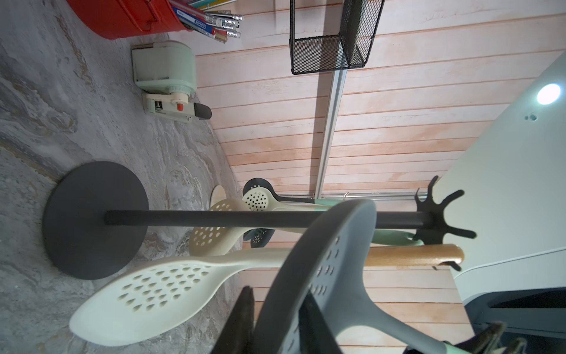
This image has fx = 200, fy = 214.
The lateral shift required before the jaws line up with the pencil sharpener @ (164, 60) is 6.6 inches left.
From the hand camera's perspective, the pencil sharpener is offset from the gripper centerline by 4.1 inches up.
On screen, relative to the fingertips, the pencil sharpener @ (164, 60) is higher.
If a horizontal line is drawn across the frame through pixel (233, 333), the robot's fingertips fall above it.
